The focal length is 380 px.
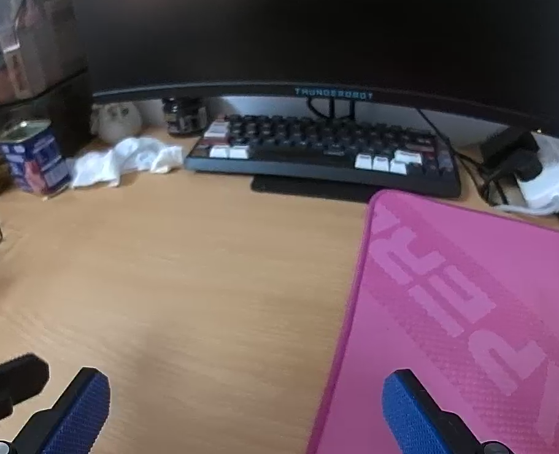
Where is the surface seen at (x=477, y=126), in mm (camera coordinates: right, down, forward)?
(262, -138, 441)

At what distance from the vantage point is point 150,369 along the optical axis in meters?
0.228

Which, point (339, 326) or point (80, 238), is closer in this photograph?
point (339, 326)

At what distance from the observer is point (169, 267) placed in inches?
12.08

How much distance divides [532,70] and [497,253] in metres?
0.173

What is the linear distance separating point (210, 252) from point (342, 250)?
0.112 meters

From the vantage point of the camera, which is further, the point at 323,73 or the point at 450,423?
the point at 323,73

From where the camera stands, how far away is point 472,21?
26.0 centimetres

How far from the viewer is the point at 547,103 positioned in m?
0.280

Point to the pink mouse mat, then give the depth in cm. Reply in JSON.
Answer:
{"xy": [478, 345], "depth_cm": 23.0}

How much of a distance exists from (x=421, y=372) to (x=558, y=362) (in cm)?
11.6

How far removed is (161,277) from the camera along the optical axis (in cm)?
29.8

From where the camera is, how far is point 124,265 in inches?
12.21

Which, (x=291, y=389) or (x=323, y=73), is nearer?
(x=291, y=389)

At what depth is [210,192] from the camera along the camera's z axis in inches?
15.62

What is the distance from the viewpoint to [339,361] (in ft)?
0.751

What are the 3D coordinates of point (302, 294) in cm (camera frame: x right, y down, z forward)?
(1.8, 5.0, 27.9)

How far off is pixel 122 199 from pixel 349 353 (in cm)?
29.8
